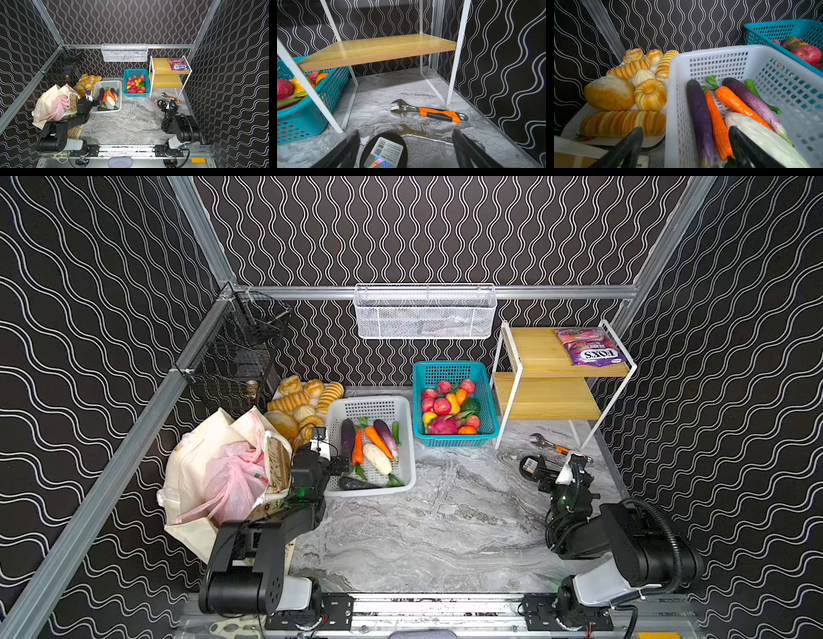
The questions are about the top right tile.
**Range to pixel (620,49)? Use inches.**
16.5in

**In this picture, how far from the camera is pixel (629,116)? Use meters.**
0.207m

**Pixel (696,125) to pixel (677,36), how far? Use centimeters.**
35.9cm

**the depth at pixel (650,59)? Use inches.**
14.4in

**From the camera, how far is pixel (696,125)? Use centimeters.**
17.6cm

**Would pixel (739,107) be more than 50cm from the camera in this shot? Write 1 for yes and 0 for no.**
0

